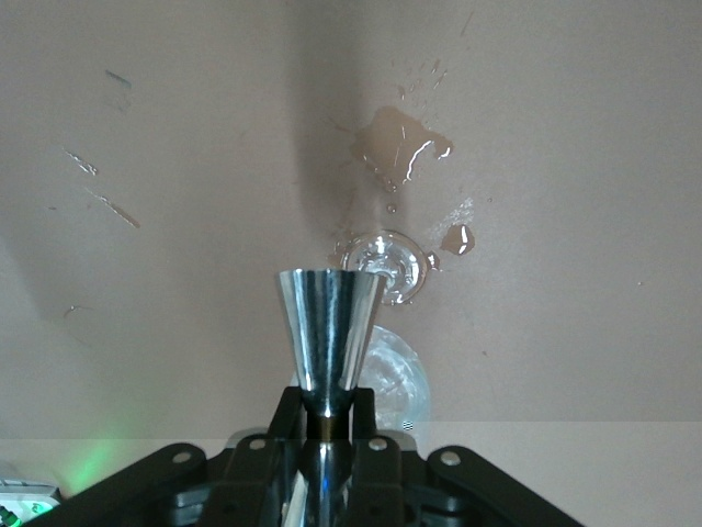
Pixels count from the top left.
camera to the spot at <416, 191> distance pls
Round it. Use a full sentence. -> From where the picture was taken, the spot at <416, 191> is about 31 cm away.
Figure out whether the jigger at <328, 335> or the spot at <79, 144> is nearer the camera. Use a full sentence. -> Of the spot at <79, 144> and the jigger at <328, 335>, the lower depth value goes to the jigger at <328, 335>.
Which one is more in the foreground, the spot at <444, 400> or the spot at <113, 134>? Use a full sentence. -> Weighing the spot at <444, 400> against the spot at <113, 134> for camera distance, the nearer is the spot at <113, 134>.
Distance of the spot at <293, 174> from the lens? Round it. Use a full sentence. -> The spot at <293, 174> lies at roughly 32 cm from the camera.
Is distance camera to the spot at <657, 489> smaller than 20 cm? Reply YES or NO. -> NO
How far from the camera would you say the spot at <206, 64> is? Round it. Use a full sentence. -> The estimated depth of the spot at <206, 64> from the camera is 29 cm.
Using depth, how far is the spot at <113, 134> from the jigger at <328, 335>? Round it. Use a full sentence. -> The real-world distance between the spot at <113, 134> and the jigger at <328, 335> is approximately 29 cm.
